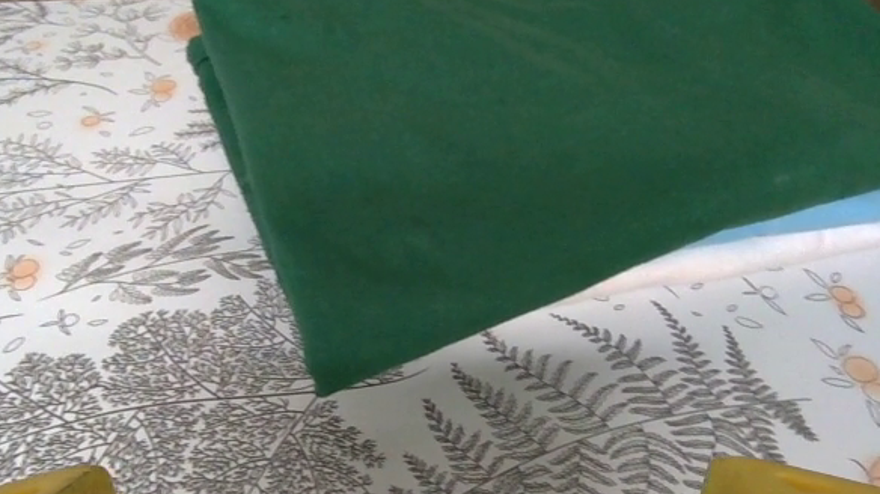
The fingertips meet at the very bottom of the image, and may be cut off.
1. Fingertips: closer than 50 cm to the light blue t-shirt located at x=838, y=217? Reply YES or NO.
YES
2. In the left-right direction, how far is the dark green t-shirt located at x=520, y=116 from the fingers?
4.5 cm to the right
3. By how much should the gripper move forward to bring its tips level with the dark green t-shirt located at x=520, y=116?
15.5 cm
